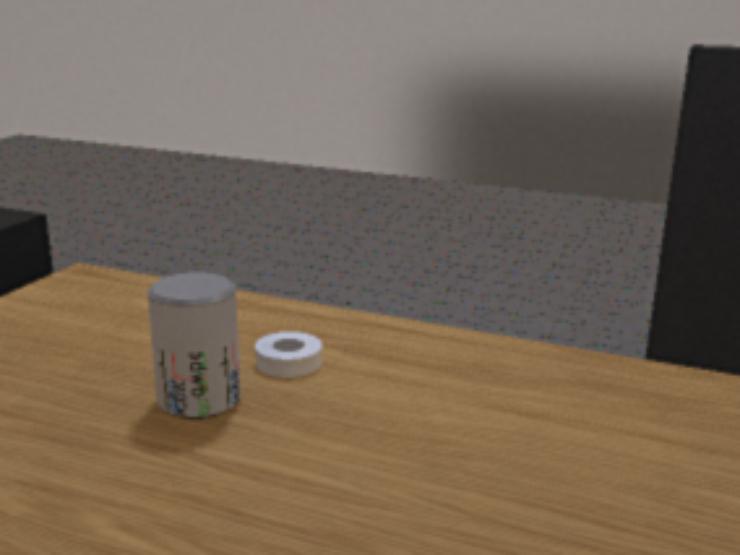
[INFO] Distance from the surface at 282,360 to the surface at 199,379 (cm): 10.9
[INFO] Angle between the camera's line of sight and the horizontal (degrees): 20
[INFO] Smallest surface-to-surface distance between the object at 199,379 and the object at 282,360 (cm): 4.2
